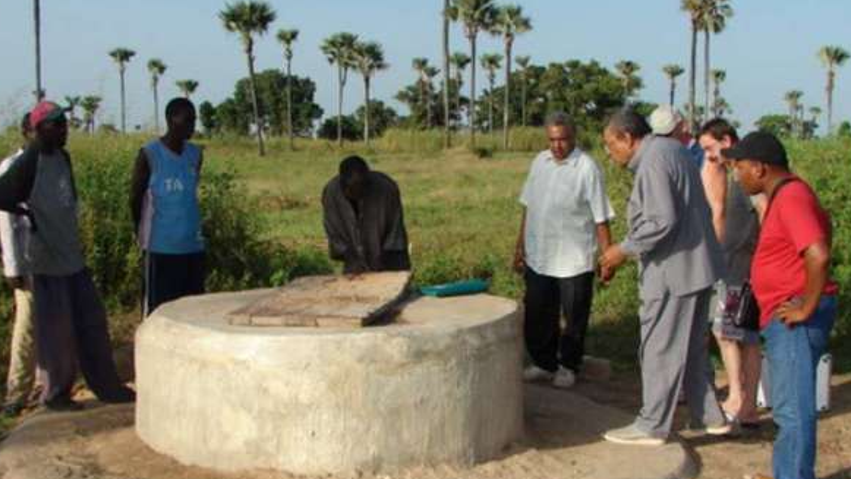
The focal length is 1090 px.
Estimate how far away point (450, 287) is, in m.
5.500
